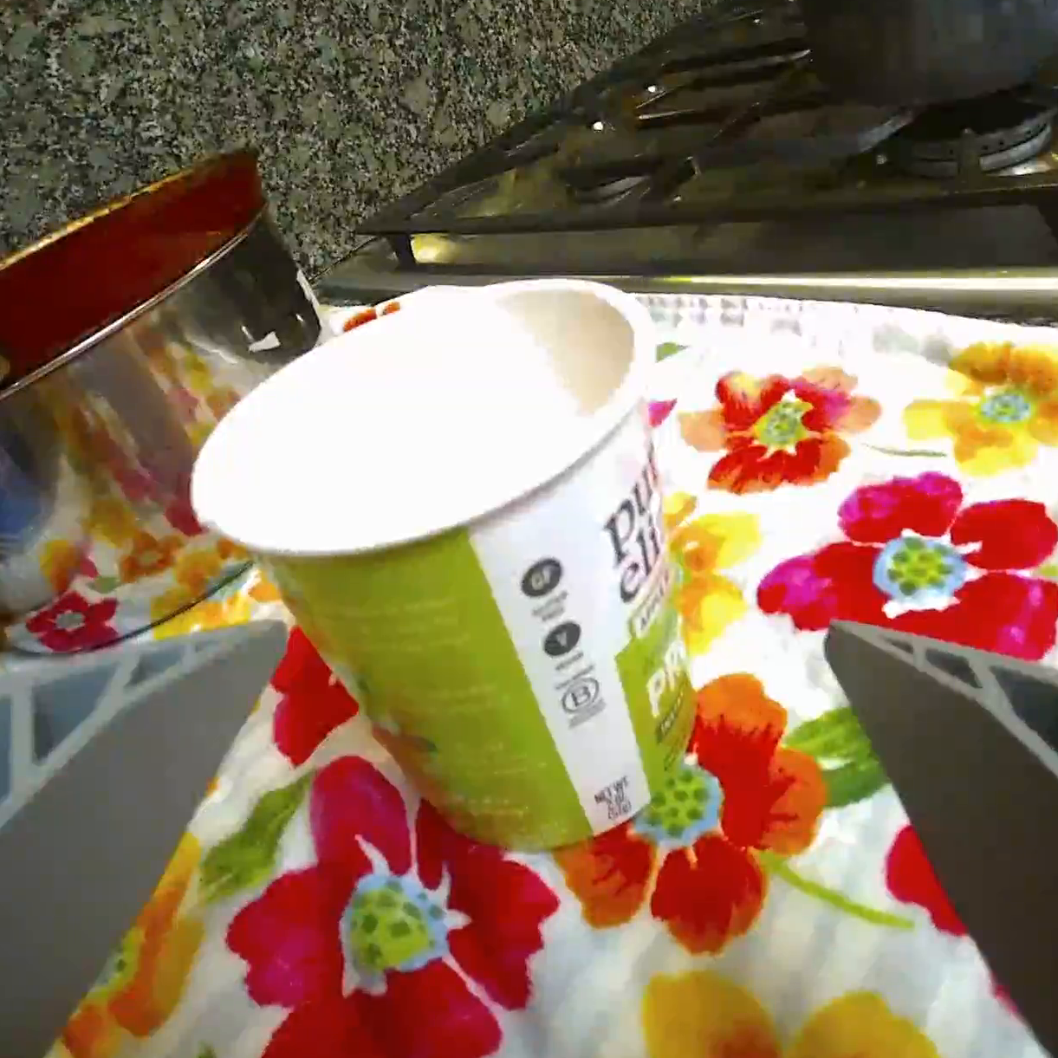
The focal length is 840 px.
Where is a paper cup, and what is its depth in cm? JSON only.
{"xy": [425, 579], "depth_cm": 12.0}
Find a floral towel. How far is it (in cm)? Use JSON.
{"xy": [718, 1026], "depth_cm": 12.9}
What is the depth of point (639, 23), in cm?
85.1
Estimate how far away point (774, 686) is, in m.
0.18
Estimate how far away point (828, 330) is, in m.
0.29
